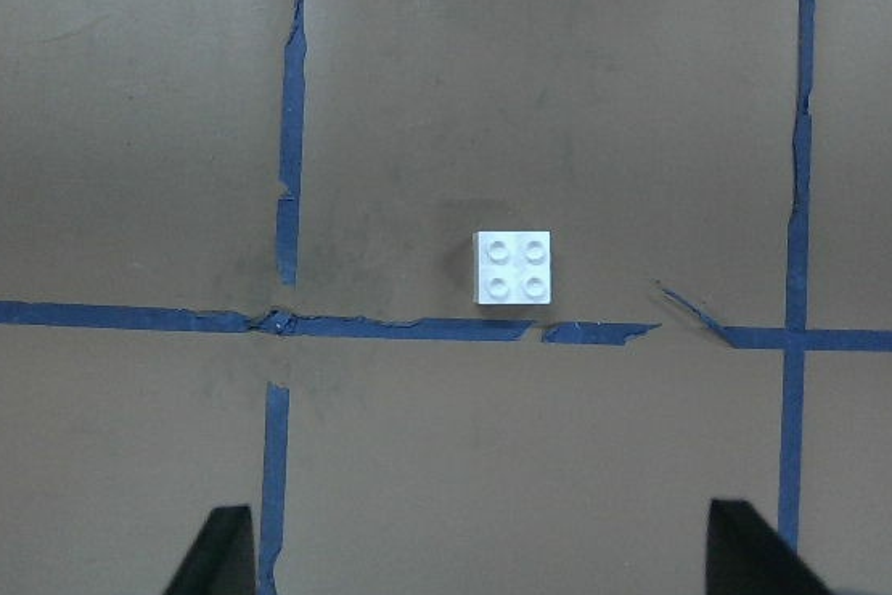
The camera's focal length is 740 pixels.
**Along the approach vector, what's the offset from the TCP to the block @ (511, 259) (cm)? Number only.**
16.8

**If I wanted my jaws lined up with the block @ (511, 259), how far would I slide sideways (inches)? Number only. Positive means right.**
+1.1

